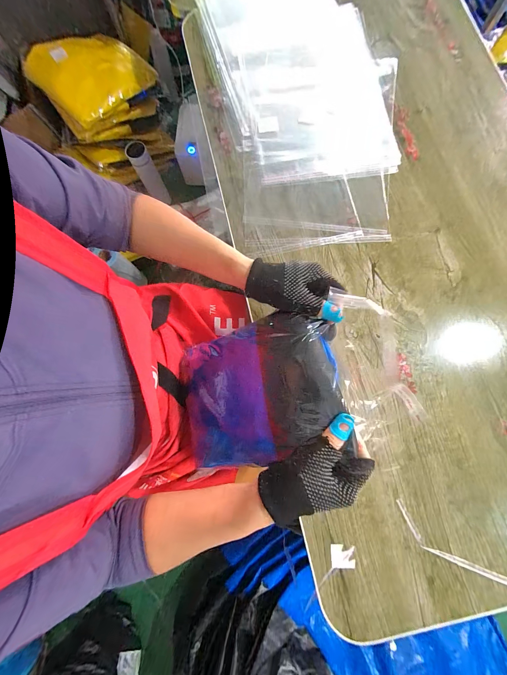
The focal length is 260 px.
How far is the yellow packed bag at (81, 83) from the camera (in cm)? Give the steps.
Opposite edges: (34, 45), (108, 118)
True size: about 27.7 cm
Size in pixels = sqrt((108 - 34)^2 + (118 - 45)^2) = 104 px
Depth = focal length * true size / size in pixels = 260 * 27.7 / 104 = 69.2 cm
